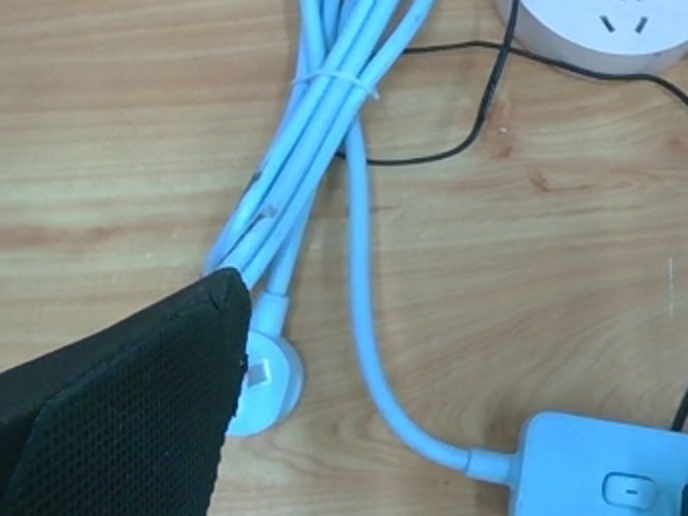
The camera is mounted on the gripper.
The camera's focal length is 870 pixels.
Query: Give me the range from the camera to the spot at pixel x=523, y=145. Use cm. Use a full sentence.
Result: The distance from the camera to the spot at pixel x=523, y=145 is 34.2 centimetres.
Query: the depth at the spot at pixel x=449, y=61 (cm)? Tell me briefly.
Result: The depth of the spot at pixel x=449, y=61 is 35.0 centimetres.
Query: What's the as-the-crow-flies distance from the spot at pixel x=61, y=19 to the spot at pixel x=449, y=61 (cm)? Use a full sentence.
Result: The segment joining the spot at pixel x=61, y=19 and the spot at pixel x=449, y=61 has a length of 15.6 centimetres.
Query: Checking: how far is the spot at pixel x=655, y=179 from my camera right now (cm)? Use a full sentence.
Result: The spot at pixel x=655, y=179 lies at roughly 33.6 centimetres from the camera.
